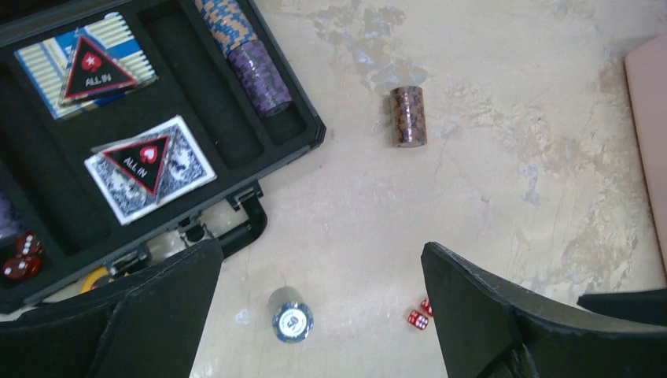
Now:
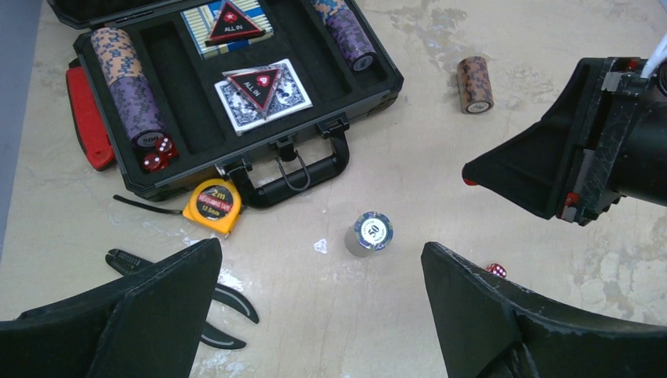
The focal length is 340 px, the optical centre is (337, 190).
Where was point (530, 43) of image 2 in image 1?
[472, 52]
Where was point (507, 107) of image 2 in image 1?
[443, 135]
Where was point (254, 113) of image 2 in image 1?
[143, 196]
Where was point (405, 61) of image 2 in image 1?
[331, 83]
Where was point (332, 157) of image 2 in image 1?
[246, 224]
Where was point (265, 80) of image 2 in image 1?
[152, 154]
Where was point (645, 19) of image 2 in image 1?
[590, 17]
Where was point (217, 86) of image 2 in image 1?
[88, 163]
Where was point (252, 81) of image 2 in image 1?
[135, 156]
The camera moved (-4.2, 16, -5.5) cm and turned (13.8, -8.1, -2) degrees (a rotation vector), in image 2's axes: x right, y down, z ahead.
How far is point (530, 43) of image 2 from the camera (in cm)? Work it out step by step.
Match in image 1: (472, 52)
Lens distortion: small
With the camera's turn undone = (472, 52) rotated by (-13.8, 8.1, 2) degrees = (524, 140)
Parallax in y = 140 - 43 = 97 px
Pixels from centre = 140 - 190 = -50 px
Depth = (focal length * move down - pixels from centre * move ahead) / parallax = (340 * 16 - (-50) * (-5.5)) / 97 = (5440 - 275) / 97 = 5165 / 97 = 53.2 cm
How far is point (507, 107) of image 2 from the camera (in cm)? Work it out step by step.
Match in image 1: (443, 135)
Lens distortion: small
With the camera's turn undone = (443, 135) rotated by (-13.8, 8.1, 2) degrees = (498, 222)
Parallax in y = 222 - 107 = 115 px
Pixels from centre = 222 - 190 = 32 px
Depth = (focal length * move down - pixels from centre * move ahead) / parallax = (340 * 16 - 32 * (-5.5)) / 115 = (5440 - (-176)) / 115 = 5616 / 115 = 48.8 cm
